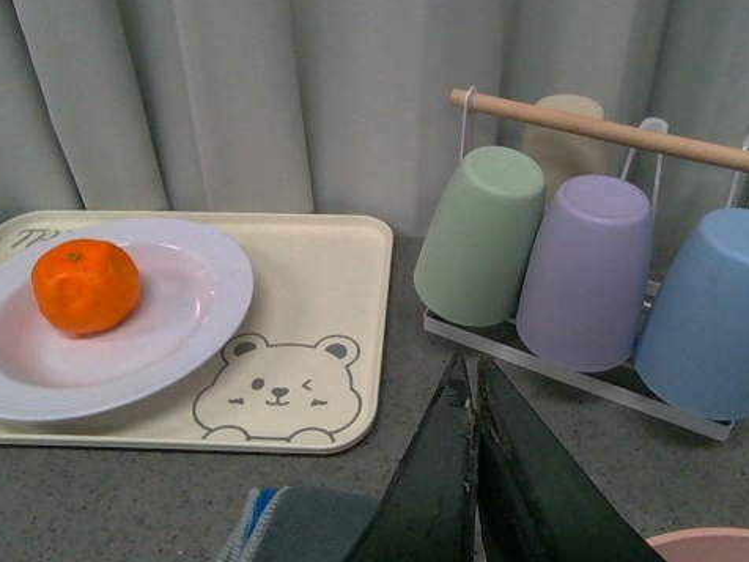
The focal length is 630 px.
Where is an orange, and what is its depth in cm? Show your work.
Pixel: (85, 281)
Edges: (85, 240), (85, 334)
Span in pixels = 334 - 240 = 94 px
Actual span ≈ 7.3 cm
Depth = focal length · actual span / span in pixels = 630 · 7.3 / 94 = 48.9 cm
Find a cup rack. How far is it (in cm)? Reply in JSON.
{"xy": [617, 386], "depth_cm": 44.0}
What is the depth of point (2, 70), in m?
0.537
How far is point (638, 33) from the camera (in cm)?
50.6
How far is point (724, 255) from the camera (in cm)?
32.4
